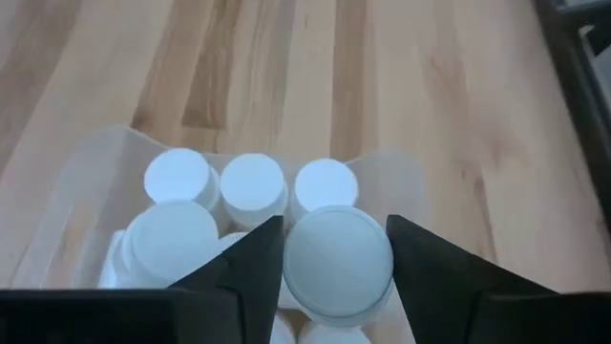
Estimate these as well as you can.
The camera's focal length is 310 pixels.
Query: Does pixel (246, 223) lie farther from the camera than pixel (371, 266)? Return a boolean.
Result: True
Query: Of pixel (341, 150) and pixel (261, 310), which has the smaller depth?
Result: Pixel (261, 310)
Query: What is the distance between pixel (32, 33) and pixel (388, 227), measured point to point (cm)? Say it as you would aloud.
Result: Thirty-nine centimetres
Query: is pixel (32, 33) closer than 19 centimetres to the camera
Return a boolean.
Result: False
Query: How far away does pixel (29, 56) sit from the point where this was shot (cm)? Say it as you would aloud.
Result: Thirty centimetres
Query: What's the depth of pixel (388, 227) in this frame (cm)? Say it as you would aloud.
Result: Ten centimetres
